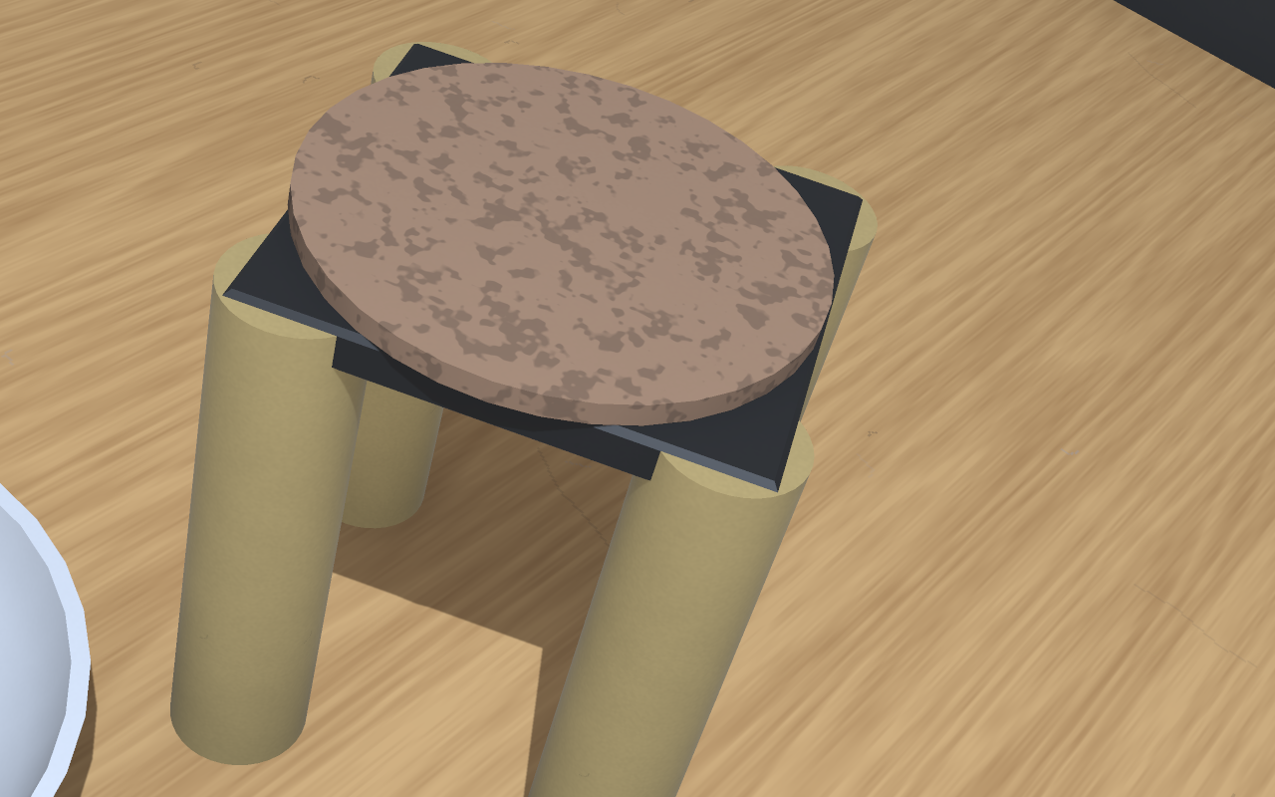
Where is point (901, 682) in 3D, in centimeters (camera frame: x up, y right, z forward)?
(-5.9, 5.5, 37.1)

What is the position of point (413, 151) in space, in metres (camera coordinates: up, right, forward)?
(0.039, -0.036, 0.285)

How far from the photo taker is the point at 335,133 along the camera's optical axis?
28.4cm

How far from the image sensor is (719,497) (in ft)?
0.823

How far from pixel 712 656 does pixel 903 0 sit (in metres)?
0.378

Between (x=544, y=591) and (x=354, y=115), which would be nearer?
(x=354, y=115)

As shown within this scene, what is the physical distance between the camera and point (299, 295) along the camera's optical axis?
0.850 ft

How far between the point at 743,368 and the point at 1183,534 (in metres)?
0.204

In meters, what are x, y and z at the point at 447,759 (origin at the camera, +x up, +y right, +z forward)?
(-0.067, -0.035, 0.330)

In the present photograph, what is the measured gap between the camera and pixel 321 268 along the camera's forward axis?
259 mm

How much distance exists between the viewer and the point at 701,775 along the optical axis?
1.119 ft

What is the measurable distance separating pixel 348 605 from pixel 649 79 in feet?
0.748

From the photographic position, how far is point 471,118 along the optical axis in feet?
0.972

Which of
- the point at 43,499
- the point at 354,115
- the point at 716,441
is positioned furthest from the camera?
the point at 43,499

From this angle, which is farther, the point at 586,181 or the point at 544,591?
the point at 544,591

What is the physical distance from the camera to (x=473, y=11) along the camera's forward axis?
531 millimetres

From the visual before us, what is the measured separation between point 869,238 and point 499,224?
2.68 inches

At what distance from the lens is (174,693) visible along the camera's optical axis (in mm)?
317

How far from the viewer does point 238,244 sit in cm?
26.6

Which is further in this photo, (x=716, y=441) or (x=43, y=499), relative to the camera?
(x=43, y=499)

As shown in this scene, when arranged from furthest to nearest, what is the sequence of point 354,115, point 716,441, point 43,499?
point 43,499
point 354,115
point 716,441

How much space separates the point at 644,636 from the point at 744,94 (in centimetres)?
29.1

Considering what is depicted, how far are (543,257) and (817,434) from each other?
0.164 metres
